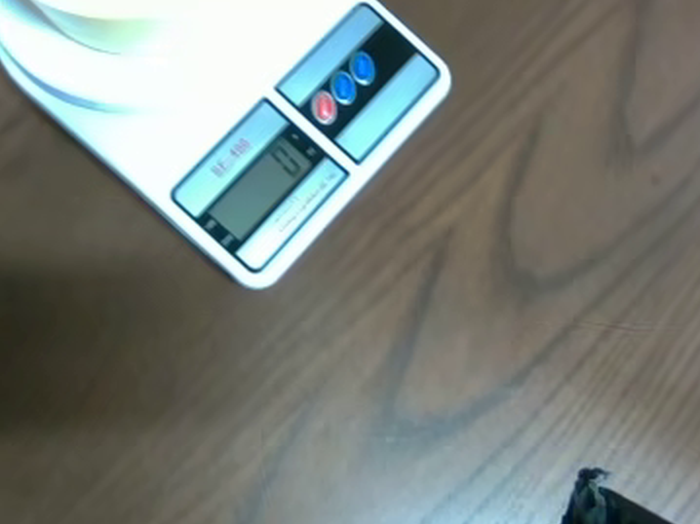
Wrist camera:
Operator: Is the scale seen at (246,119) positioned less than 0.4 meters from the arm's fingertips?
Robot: yes
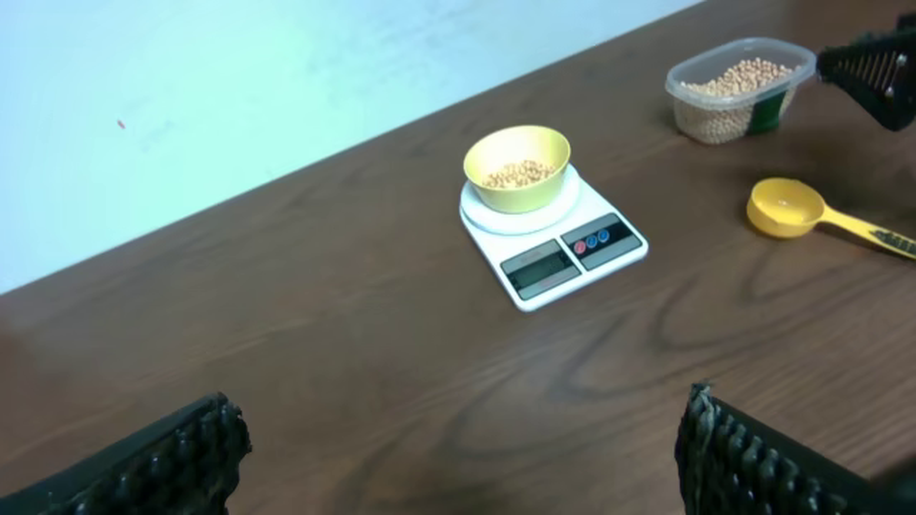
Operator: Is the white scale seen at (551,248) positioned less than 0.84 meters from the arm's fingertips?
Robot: yes
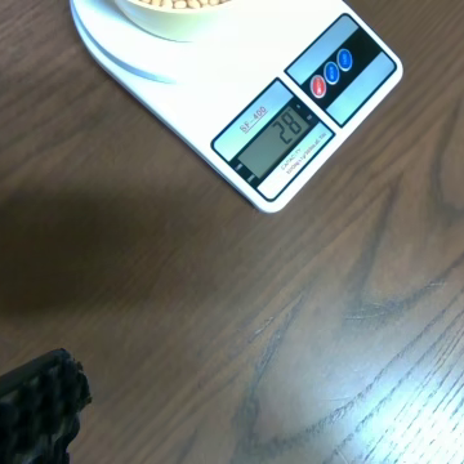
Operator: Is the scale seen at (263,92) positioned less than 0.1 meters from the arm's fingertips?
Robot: no
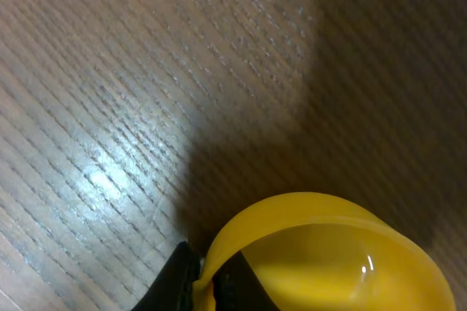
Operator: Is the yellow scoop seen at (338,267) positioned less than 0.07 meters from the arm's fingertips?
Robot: yes
